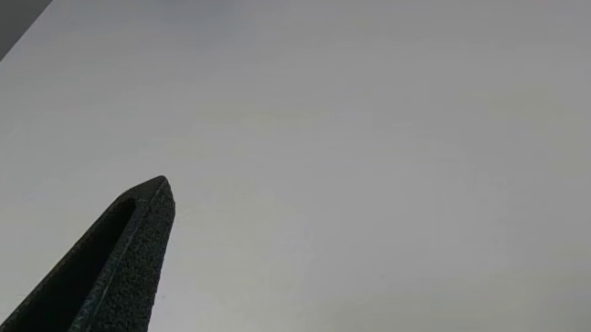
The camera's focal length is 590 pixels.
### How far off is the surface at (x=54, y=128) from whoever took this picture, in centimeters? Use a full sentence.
From the lens, the surface at (x=54, y=128) is about 38.6 centimeters away.

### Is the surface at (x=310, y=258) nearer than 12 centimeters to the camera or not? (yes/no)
No.

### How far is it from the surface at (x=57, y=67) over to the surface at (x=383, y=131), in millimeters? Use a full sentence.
The real-world distance between the surface at (x=57, y=67) and the surface at (x=383, y=131) is approximately 246 millimeters.

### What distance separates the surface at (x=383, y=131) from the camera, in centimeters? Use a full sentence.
The distance between the lens and the surface at (x=383, y=131) is 33.6 centimeters.

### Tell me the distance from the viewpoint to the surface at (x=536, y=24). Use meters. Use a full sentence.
From the viewpoint of this photo, the surface at (x=536, y=24) is 0.399 meters away.

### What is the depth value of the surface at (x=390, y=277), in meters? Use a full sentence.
The camera sees the surface at (x=390, y=277) at a depth of 0.260 meters.

